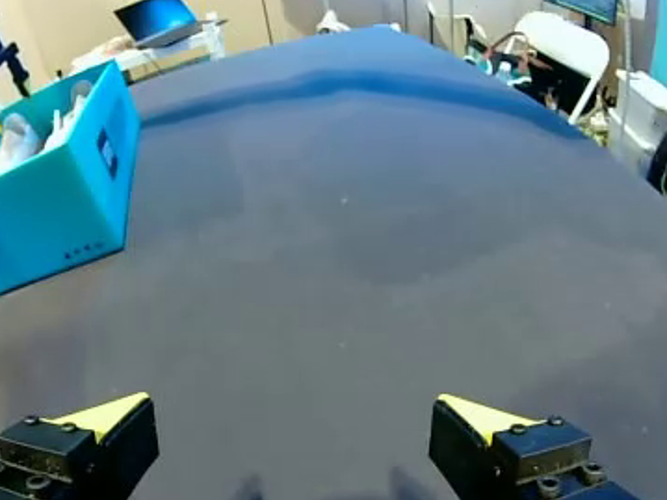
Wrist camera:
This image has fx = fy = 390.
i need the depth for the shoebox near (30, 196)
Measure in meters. 0.298 meters
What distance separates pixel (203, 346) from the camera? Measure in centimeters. 29.4 centimeters
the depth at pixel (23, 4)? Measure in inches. 59.2 inches
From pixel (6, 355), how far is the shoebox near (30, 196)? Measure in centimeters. 16.8 centimeters
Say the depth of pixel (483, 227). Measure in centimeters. 36.6 centimeters
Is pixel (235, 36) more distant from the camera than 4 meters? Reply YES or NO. NO
